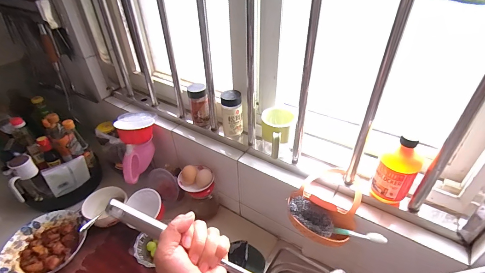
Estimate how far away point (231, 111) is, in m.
0.696
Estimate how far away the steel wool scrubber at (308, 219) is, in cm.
58.7
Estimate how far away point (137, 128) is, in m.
0.816
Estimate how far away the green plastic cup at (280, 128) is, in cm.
63.0
